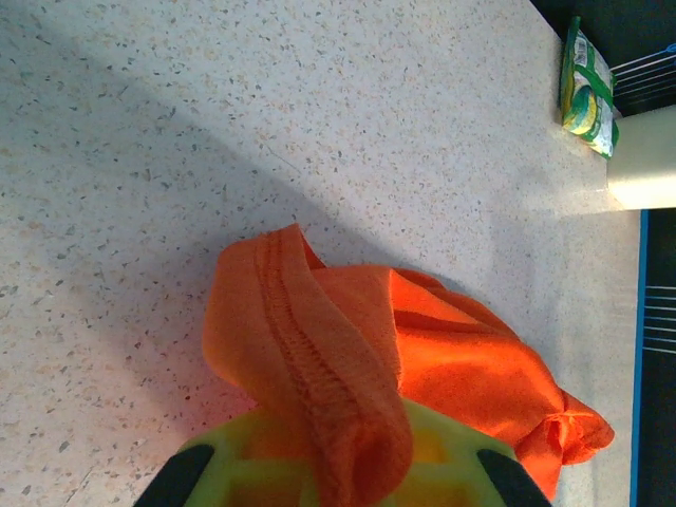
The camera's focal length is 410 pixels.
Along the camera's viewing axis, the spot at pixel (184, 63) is 211 millimetres out.
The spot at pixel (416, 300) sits 260 millimetres from the camera.
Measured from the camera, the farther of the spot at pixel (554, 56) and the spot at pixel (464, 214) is the spot at pixel (554, 56).
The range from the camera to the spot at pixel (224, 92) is 225 millimetres.
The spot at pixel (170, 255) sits 205 millimetres from the camera.
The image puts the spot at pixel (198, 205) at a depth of 215 millimetres.
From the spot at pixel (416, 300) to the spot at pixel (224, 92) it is 167 millimetres.
